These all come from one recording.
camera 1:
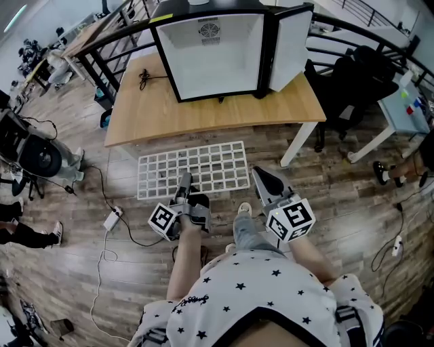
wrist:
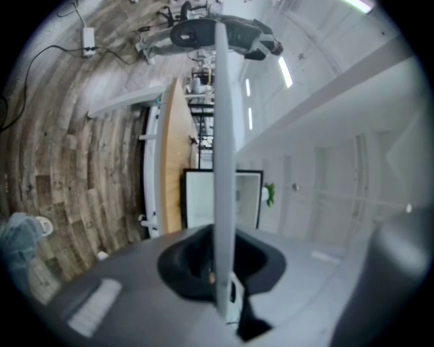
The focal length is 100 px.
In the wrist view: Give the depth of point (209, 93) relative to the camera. 262.0 centimeters
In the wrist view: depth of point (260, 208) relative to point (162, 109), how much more 20.7 centimeters
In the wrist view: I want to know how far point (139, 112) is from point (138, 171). 81.1 centimeters
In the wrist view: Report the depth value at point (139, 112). 104.7 centimeters
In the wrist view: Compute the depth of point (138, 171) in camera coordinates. 118.5 centimeters
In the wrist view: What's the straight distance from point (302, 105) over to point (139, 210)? 268.2 centimeters
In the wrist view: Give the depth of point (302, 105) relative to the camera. 103.1 centimeters
